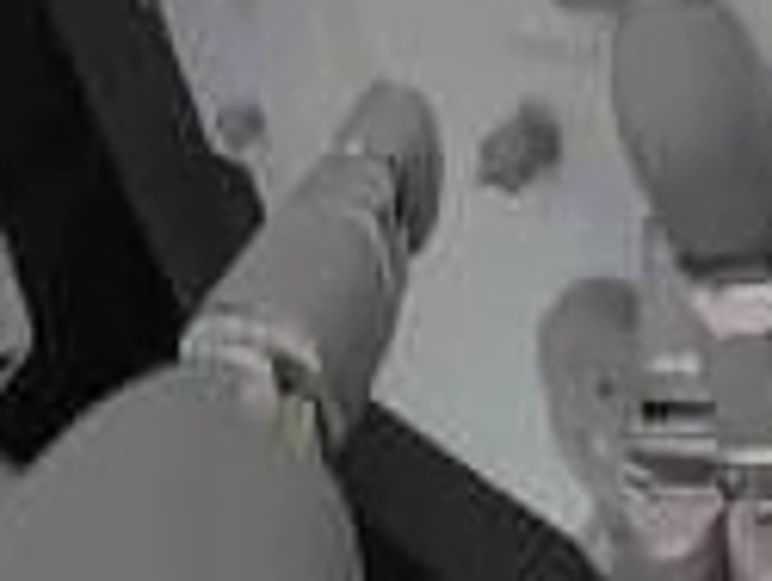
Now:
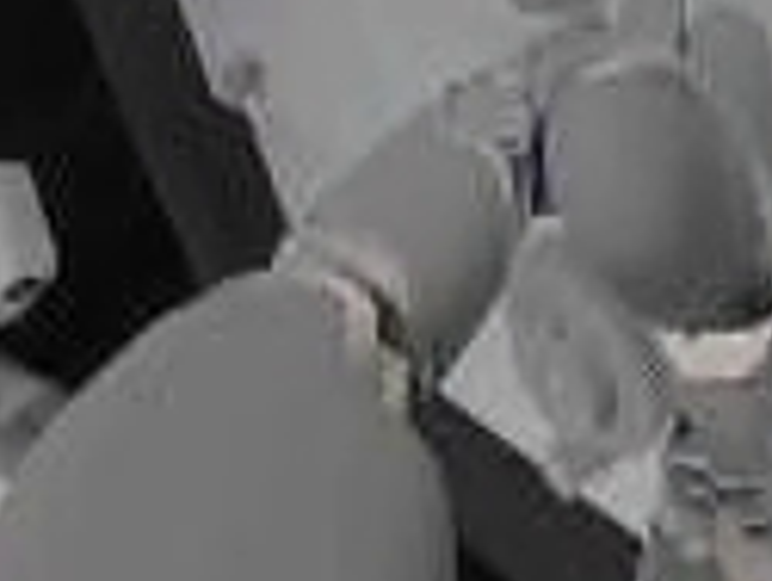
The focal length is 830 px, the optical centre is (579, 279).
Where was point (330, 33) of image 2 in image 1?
[337, 64]
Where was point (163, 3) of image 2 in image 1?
[155, 49]
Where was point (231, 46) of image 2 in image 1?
[227, 92]
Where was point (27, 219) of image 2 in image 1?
out of view
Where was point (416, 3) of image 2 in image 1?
[435, 21]
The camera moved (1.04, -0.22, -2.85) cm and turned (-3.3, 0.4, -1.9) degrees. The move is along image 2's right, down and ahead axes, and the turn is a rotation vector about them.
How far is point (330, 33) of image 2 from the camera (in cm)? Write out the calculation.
In image 1: (337, 64)
Lens distortion: too large to triangulate
Depth ~ 25.8 cm
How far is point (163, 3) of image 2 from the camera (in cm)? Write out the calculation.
In image 1: (155, 49)
Lens distortion: too large to triangulate
Depth ~ 42.1 cm
